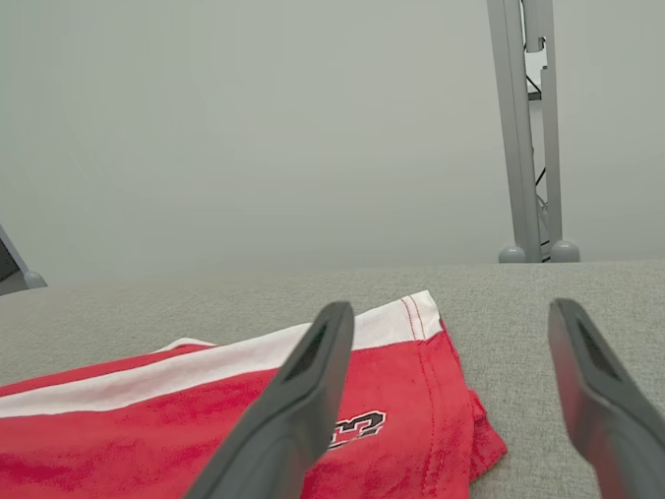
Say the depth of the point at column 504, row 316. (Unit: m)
0.301m
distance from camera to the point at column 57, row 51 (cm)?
83.1cm
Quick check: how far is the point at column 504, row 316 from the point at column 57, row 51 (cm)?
80.9cm
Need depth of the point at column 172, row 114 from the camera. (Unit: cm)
80.0cm
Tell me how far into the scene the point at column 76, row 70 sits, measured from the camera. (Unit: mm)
834mm
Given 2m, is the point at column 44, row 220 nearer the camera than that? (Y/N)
Y
